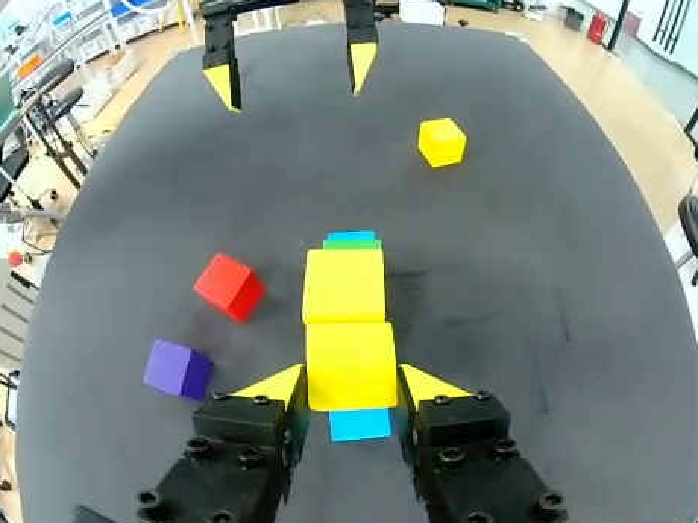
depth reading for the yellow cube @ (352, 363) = 10.3 cm
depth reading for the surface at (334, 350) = 10.7 cm
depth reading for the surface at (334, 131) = 29.7 cm
